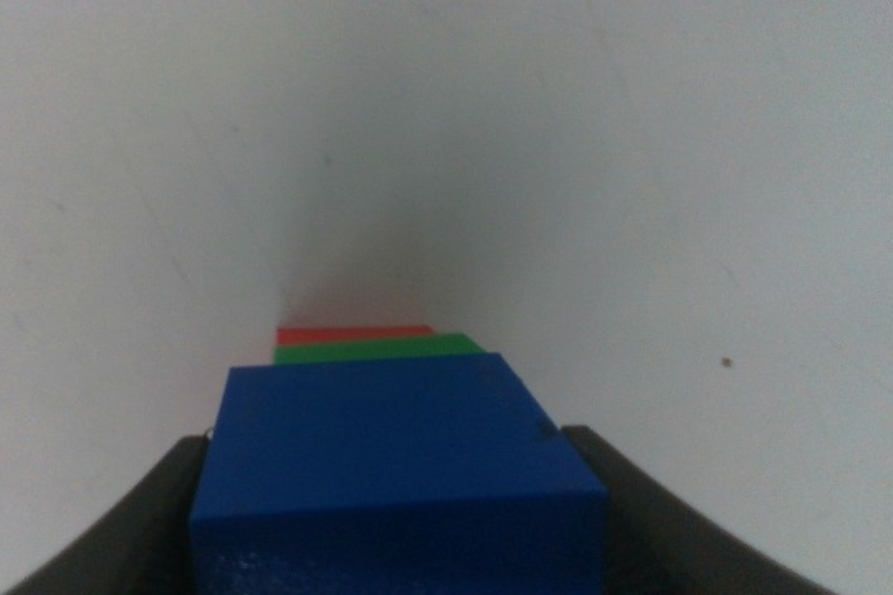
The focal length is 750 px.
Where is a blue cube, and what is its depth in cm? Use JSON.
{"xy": [399, 481], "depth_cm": 10.2}
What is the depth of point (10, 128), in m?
0.223
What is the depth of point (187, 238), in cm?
23.1
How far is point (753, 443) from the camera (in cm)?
25.5
